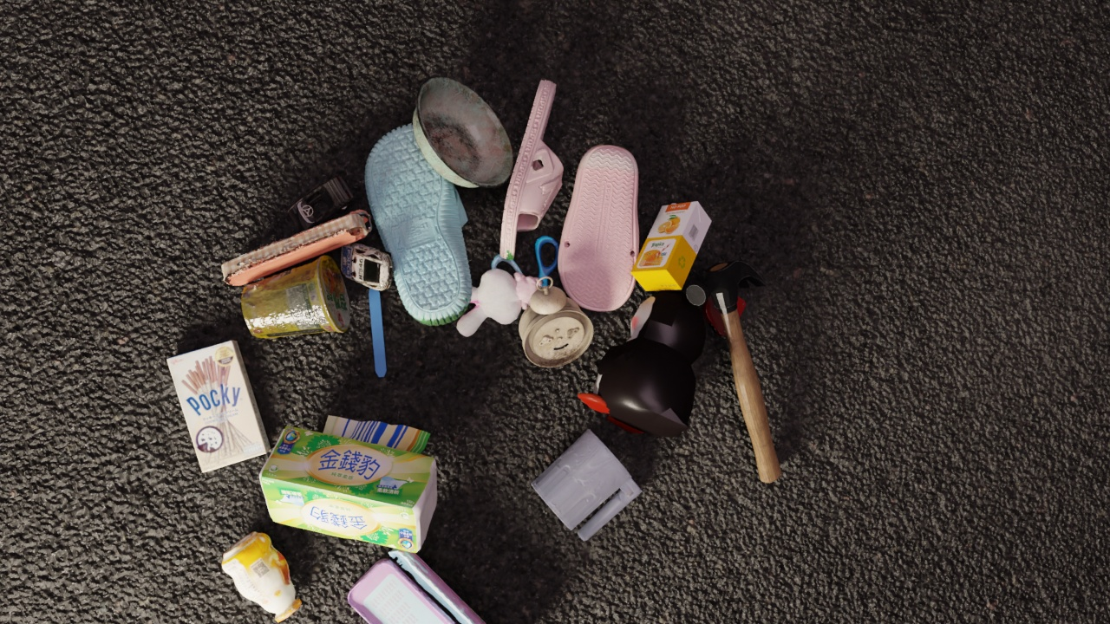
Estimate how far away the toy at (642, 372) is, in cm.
101.9
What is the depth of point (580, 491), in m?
0.992
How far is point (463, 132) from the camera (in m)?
0.989
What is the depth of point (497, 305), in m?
1.022
